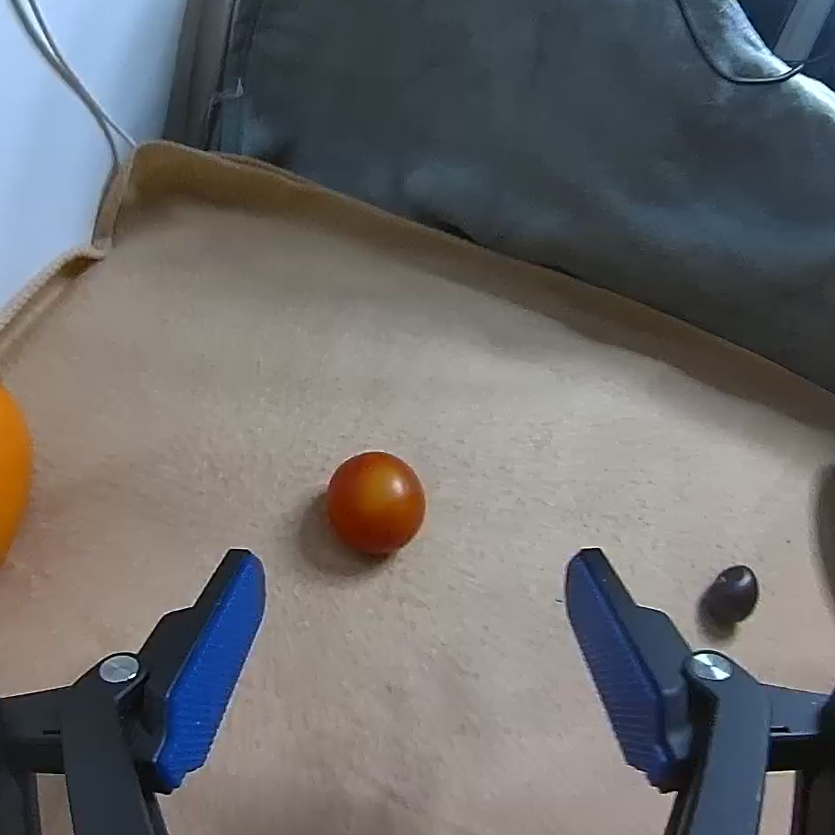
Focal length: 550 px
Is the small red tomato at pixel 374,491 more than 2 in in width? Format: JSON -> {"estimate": false}
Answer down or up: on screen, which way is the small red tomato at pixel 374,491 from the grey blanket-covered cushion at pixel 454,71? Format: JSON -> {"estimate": "down"}
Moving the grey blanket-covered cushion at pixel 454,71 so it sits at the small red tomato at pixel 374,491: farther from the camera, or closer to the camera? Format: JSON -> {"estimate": "closer"}
